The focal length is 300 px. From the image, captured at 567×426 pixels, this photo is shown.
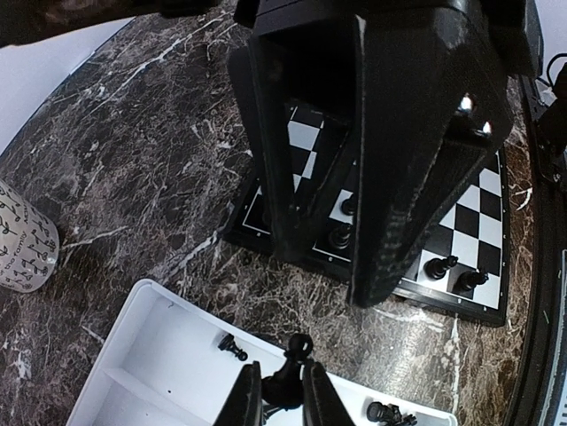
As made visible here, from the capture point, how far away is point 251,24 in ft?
0.339

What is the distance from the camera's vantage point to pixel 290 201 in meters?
0.110

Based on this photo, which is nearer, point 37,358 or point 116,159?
point 37,358

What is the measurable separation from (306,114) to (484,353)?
1.008ft

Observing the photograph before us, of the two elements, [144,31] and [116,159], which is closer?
[116,159]

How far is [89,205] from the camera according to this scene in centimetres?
28.3

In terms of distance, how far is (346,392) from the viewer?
0.693ft

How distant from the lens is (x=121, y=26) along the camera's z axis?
45.2 centimetres

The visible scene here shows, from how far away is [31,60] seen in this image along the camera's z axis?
0.324 m

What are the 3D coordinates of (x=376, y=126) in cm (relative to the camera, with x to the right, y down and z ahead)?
(2.1, -1.9, 6.1)

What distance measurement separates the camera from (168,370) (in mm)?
216

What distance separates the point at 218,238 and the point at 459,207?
0.239 metres

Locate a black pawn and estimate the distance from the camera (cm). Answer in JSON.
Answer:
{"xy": [292, 368], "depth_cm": 8.3}

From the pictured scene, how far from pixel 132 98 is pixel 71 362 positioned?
12.58 inches

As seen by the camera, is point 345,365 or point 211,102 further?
point 211,102

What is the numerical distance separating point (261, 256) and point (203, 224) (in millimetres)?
63

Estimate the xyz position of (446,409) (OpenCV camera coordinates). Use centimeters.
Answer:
(15.3, 17.5, 20.4)

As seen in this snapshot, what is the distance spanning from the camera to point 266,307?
24.6 centimetres
